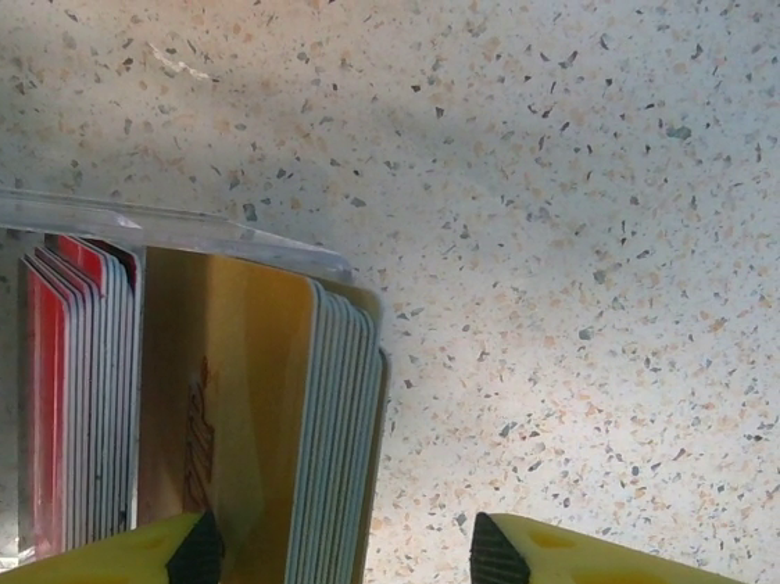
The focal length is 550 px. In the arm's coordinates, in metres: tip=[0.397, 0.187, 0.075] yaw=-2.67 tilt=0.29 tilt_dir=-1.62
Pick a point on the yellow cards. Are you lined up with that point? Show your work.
Yellow cards: pixel (239, 416)
Where the gripper would land: (345, 540)
Offset right in the picture ≈ -0.017 m
Offset up in the picture ≈ 0.022 m
Picture right, in the arm's axes = (cos(yaw), sin(yaw)) = (cos(-2.67), sin(-2.67)) = (-0.891, -0.454)
Picture up, in the arm's axes = (-sin(yaw), cos(yaw)) = (0.454, -0.891)
Move = offset right × picture right + offset up × picture up = -0.017 × (-0.891, -0.454) + 0.022 × (0.454, -0.891) = (0.025, -0.012) m
New position = tip + move = (0.397, 0.187) + (0.025, -0.012) = (0.422, 0.175) m
Length of the move = √(0.025² + (-0.012)²) = 0.028 m
Lined up (within 0.02 m)? 0.028 ≥ 0.02, so no
